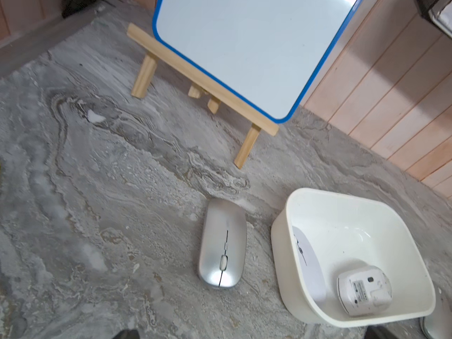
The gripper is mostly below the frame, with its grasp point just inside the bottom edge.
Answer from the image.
**What's the horizontal offset of the silver-grey mouse at x=224, y=235 from the tool tip in this view, in cm?**
3.3 to the left

**how far ahead along the gripper direction is the silver-grey mouse at x=224, y=235
Use cm.**
17.2

